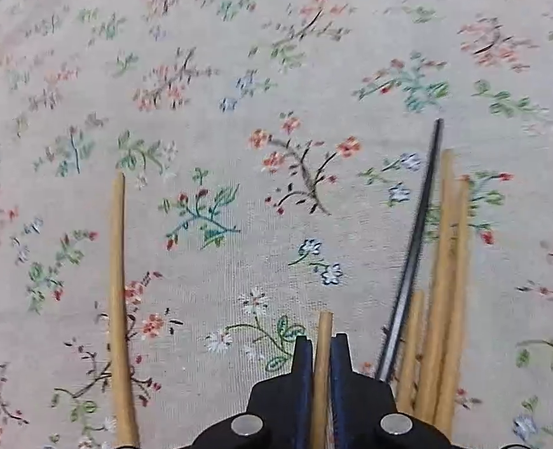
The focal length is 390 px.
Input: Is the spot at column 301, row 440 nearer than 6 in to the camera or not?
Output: Yes.
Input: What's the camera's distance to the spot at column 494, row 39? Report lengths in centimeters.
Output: Around 19.8 cm.
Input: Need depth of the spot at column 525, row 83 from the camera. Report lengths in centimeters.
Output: Around 17.8 cm.
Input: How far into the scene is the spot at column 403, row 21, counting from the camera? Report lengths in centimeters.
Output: Around 21.6 cm.
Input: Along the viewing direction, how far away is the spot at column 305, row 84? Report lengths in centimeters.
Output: Around 20.1 cm.
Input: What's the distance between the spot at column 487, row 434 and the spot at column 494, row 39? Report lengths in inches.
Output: Around 8.7 in.
